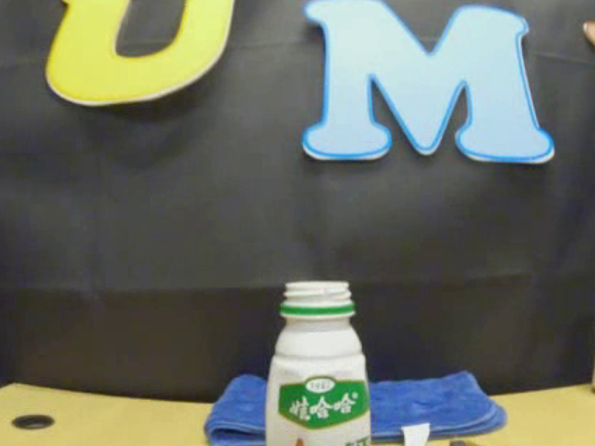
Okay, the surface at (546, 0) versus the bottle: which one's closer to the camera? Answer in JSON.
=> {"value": "bottle"}
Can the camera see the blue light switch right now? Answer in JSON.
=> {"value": false}
